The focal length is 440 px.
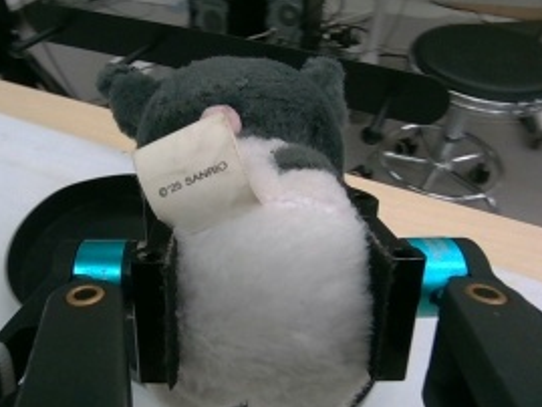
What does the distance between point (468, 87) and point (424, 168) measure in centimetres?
43.6

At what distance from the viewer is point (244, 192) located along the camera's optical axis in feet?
0.27

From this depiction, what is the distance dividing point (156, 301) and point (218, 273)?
0.01m

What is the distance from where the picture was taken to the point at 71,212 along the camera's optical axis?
0.38m

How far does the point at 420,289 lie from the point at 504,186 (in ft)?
4.67

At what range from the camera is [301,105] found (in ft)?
0.32

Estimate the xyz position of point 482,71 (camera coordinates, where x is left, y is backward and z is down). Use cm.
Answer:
(-43.1, -96.8, -27.3)

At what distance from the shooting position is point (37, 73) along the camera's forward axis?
1348mm

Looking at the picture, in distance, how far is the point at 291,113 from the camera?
9.6 cm

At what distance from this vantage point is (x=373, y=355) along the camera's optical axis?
85 millimetres

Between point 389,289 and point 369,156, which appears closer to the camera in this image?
point 389,289

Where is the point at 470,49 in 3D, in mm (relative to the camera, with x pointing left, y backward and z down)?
(-435, -1034, -341)

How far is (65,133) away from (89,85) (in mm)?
1321

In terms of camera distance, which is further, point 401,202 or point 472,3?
point 472,3

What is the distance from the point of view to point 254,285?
79mm

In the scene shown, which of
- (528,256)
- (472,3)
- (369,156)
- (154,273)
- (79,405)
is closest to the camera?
(79,405)

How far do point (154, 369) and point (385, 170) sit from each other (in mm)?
1340

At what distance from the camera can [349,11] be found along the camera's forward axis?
232.5cm

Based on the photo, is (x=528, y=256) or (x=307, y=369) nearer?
(x=307, y=369)

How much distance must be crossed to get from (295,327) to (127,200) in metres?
0.35

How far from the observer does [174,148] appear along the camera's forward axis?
81mm

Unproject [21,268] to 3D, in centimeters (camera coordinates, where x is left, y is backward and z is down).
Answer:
(20.2, -33.1, 5.3)

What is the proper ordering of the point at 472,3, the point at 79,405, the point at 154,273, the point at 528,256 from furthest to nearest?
the point at 472,3 > the point at 528,256 > the point at 154,273 > the point at 79,405
